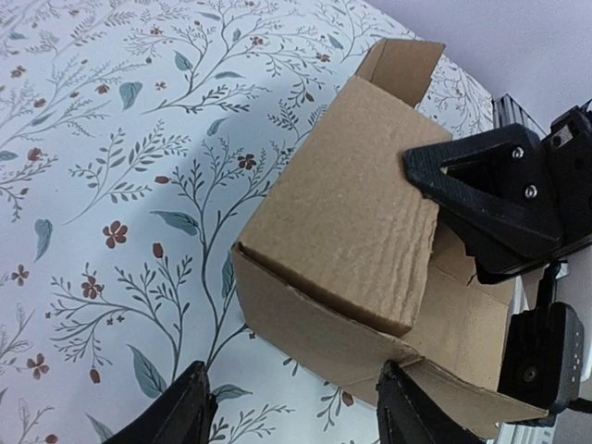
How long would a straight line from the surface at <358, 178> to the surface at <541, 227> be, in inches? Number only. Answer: 3.4
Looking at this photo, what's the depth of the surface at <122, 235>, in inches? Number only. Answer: 6.8
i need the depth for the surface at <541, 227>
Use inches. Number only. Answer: 4.2
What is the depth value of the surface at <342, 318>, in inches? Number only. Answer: 3.6
